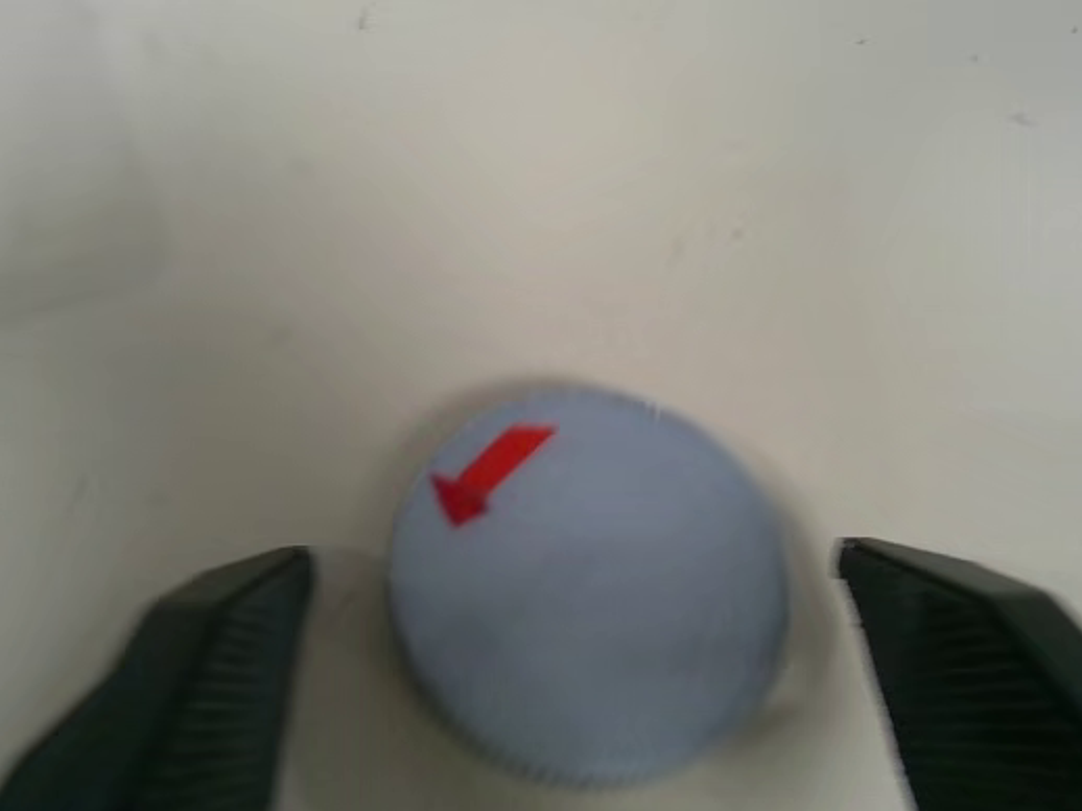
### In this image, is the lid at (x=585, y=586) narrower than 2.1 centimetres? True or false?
False

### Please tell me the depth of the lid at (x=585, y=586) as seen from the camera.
The depth is 9.4 centimetres.

